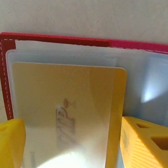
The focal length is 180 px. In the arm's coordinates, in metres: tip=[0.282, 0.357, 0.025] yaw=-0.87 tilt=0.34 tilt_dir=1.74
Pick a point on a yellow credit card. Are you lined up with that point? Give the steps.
Yellow credit card: pixel (66, 110)
Going straight down, the gripper lands at: (72, 125)
Gap right in the picture ≈ -0.003 m
Gap up in the picture ≈ 0.009 m
Picture right, in the arm's axes = (cos(yaw), sin(yaw)) = (cos(-0.87), sin(-0.87)) = (0.645, -0.764)
Picture up, in the arm's axes = (-sin(yaw), cos(yaw)) = (0.764, 0.645)
Move = gap right * picture right + gap up * picture up = -0.003 * (0.645, -0.764) + 0.009 * (0.764, 0.645) = (0.005, 0.008) m
Target = tip + move = (0.282, 0.357) + (0.005, 0.008) = (0.287, 0.365) m
Distance to move = sqrt(0.005^2 + 0.008^2) = 0.009 m
Lined up (within 0.02 m)? 0.009 < 0.02, so yes
